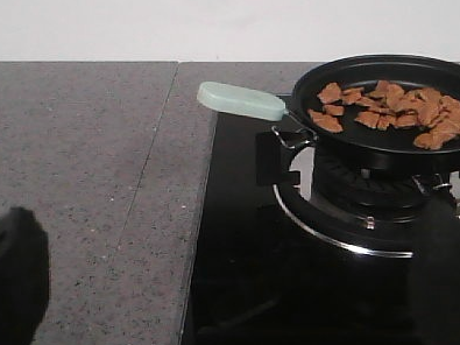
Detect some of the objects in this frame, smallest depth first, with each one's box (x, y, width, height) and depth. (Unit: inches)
1. brown meat piece: [413, 131, 44, 19], 16.7 in
2. brown meat piece: [418, 101, 22, 26], 17.5 in
3. brown meat piece: [395, 113, 24, 15], 17.6 in
4. brown meat piece: [309, 110, 35, 23], 17.7 in
5. brown meat piece: [376, 114, 20, 17], 17.7 in
6. brown meat piece: [355, 111, 25, 17], 17.9 in
7. brown meat piece: [416, 87, 25, 17], 18.7 in
8. brown meat piece: [384, 83, 21, 28], 19.1 in
9. brown meat piece: [341, 87, 21, 18], 19.4 in
10. brown meat piece: [317, 82, 25, 23], 19.4 in
11. brown meat piece: [368, 79, 22, 20], 19.5 in

